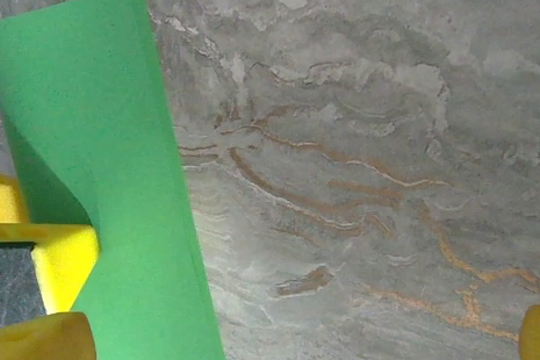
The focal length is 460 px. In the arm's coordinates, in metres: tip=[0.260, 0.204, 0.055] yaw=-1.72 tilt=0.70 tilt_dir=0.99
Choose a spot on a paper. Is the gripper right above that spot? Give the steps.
Paper: at (103, 194)
Where the gripper would land: (395, 266)
Offset right in the image ≈ -0.132 m
Offset up in the image ≈ 0.004 m
Image right, in the arm's axes = (cos(yaw), sin(yaw)) = (cos(-1.72), sin(-1.72)) = (-0.149, -0.989)
Image up, in the arm's axes = (-sin(yaw), cos(yaw)) = (0.989, -0.149)
Move = offset right × image right + offset up × image up = -0.132 × (-0.149, -0.989) + 0.004 × (0.989, -0.149) = (0.024, 0.130) m
New position = tip + move = (0.260, 0.204) + (0.024, 0.130) = (0.284, 0.334) m
Length of the move = √(0.024² + 0.130²) = 0.132 m
Lined up (within 0.02 m)? 0.132 ≥ 0.02, so no
